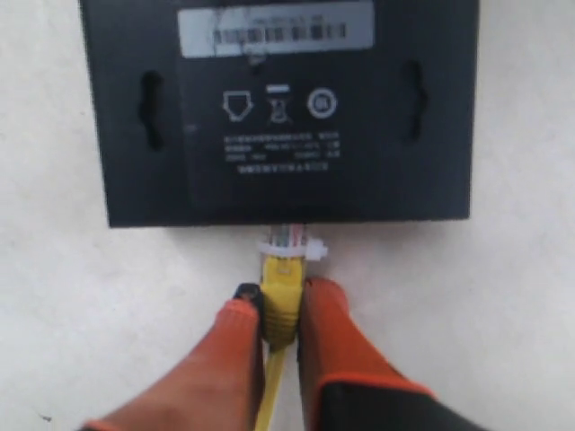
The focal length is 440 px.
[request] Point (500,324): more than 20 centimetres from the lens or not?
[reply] no
